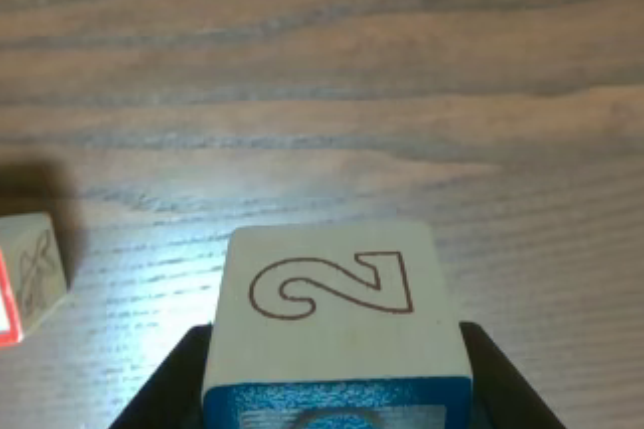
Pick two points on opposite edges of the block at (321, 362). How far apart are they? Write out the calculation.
Real size ≈ 2.9 cm
Opposite edges: (208, 362), (467, 362)
Size in the image = 467 − 208 = 259 px
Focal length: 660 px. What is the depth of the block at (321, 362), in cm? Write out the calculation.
Depth = focal length × real size ÷ size in the image = 660 × 2.9 ÷ 259 = 7.4 cm
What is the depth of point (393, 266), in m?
0.087
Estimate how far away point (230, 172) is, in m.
0.203
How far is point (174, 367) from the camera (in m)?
0.079
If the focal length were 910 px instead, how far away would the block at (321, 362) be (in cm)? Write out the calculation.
Depth = focal length × real size ÷ size in the image = 910 × 2.9 ÷ 259 = 10.2 cm
